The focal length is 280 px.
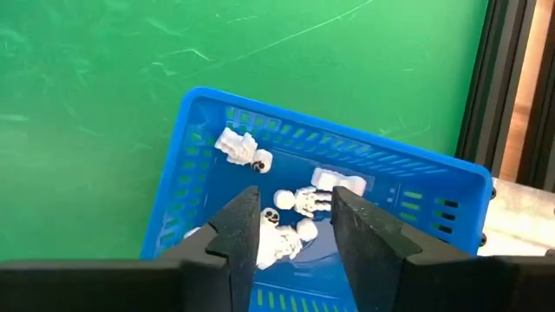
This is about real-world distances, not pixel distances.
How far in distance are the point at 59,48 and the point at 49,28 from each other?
0.042ft

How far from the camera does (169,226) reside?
0.128 metres

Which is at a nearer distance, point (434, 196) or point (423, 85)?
point (434, 196)

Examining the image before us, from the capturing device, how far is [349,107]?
189 millimetres

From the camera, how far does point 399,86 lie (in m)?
0.193

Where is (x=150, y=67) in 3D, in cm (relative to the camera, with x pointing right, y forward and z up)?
(-7.8, 17.3, 5.4)

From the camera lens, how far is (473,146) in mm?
187

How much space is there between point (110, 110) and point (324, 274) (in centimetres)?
16.8

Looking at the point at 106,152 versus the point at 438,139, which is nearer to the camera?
the point at 106,152

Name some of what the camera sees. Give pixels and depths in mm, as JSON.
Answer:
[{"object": "black frame rail", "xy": [481, 87], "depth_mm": 193}, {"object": "blue basket", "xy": [208, 113], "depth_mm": 136}]

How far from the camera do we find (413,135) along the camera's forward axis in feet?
0.636

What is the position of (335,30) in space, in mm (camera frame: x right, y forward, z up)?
(38, 188, 82)

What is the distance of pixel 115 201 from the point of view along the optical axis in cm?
17.0

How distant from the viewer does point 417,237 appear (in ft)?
0.222

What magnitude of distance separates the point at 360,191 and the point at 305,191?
0.034 meters

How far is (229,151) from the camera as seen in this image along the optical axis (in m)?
0.164

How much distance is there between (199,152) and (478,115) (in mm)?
182

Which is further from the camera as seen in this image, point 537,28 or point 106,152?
point 537,28
